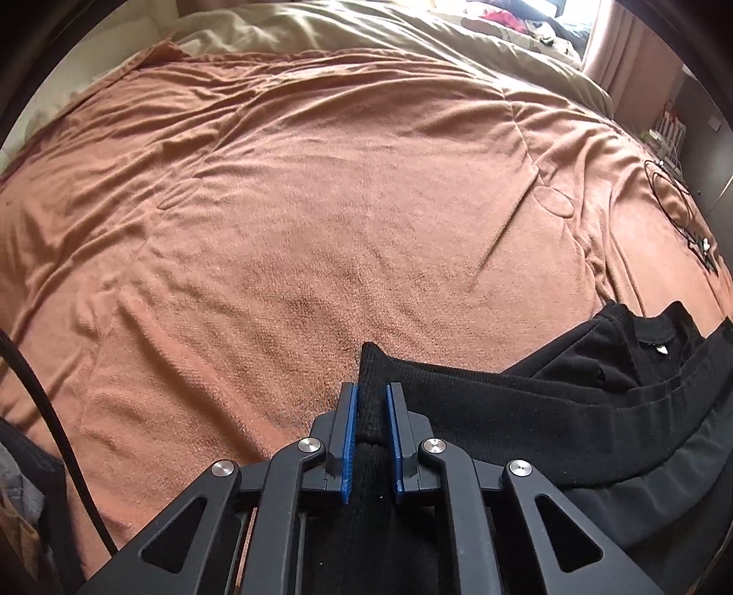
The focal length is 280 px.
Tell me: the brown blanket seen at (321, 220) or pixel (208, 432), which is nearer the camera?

pixel (208, 432)

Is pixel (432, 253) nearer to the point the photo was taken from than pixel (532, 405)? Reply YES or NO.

NO

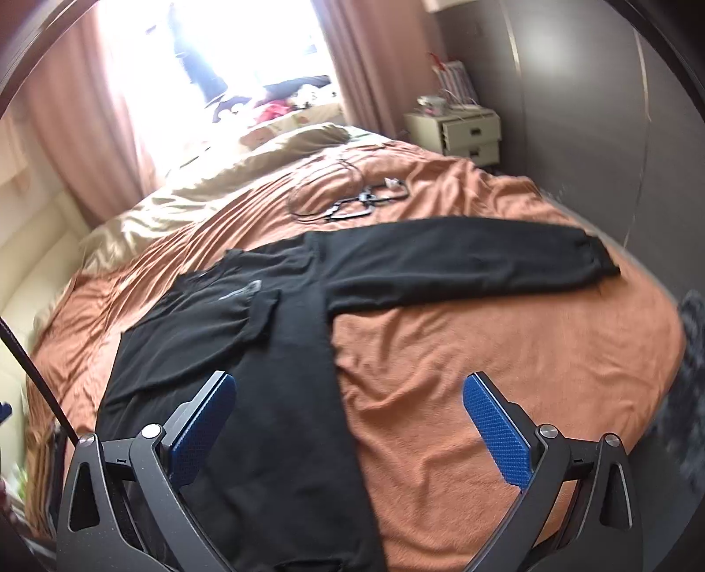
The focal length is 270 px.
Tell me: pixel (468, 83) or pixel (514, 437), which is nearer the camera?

pixel (514, 437)

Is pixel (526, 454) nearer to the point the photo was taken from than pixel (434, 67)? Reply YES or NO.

YES

